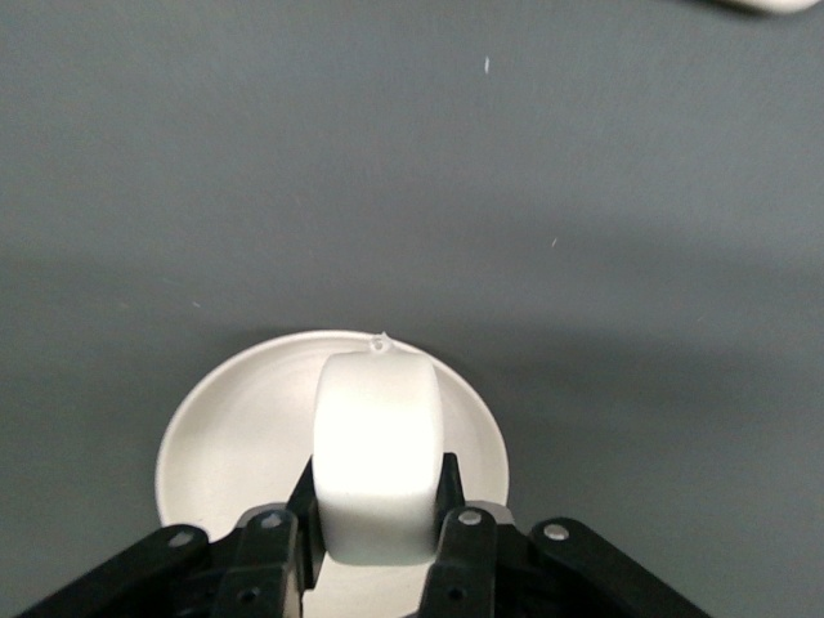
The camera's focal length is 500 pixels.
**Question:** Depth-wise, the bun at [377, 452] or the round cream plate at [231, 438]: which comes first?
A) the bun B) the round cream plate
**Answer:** A) the bun

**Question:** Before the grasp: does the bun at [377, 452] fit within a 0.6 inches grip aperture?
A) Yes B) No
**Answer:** B) No

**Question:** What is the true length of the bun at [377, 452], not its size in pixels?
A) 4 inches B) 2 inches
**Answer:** B) 2 inches

